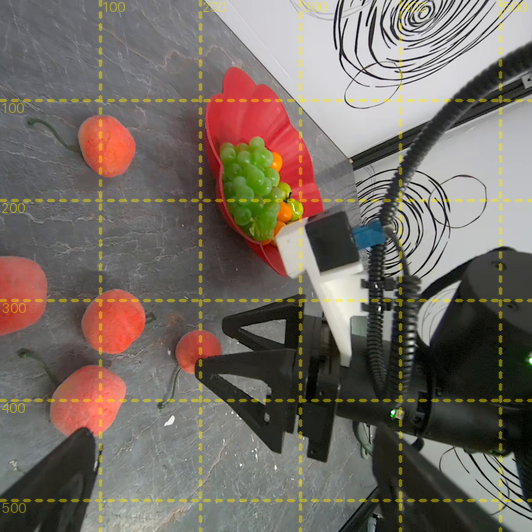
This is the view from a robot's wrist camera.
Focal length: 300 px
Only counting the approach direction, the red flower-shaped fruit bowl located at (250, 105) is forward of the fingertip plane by 0.395 m.
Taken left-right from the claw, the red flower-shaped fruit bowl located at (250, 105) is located 0.026 m to the right.
